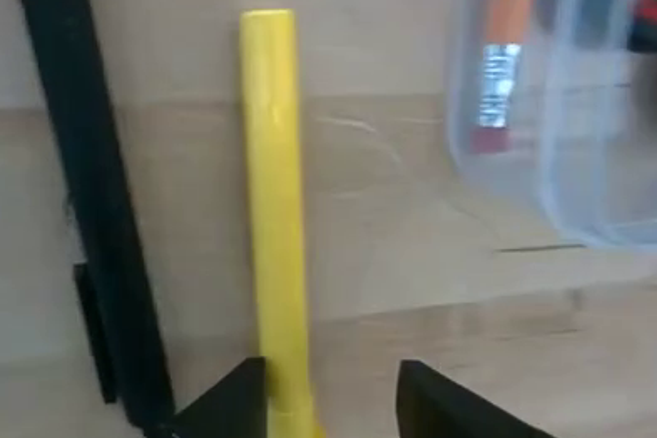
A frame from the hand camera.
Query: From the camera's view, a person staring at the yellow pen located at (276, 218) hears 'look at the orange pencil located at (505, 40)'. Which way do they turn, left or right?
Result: right
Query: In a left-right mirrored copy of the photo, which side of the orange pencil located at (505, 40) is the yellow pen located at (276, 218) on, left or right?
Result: right
